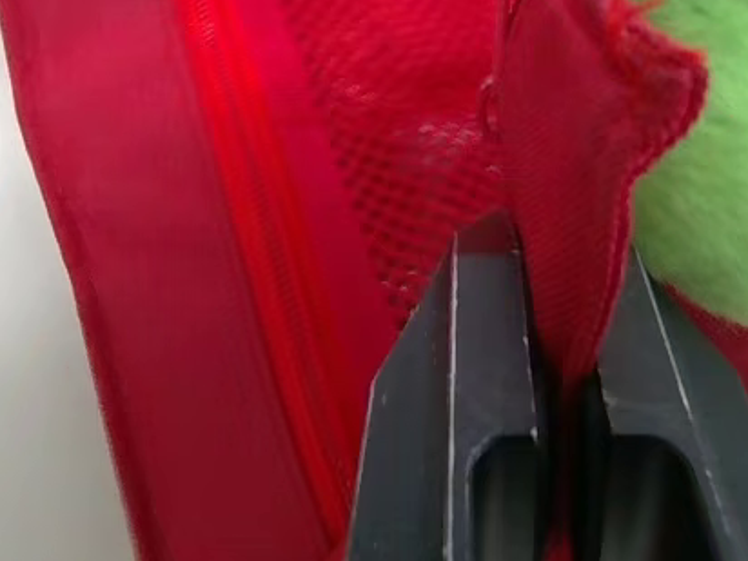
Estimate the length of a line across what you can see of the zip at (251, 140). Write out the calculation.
True span ≈ 1.1 cm
Opposite edges: (217, 150), (273, 135)
Span in pixels = sqrt((273 - 217)^2 + (150 - 135)^2) = 58 px
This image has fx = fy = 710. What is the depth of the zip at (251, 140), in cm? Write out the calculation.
Depth = focal length * true span / span in pixels = 710 * 1.1 / 58 = 13.5 cm
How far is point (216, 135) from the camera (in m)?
0.13
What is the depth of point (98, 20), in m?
0.14
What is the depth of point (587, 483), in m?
0.06
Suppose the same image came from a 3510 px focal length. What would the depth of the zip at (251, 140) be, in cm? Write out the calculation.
Depth = focal length * true span / span in pixels = 3510 * 1.1 / 58 = 66.6 cm
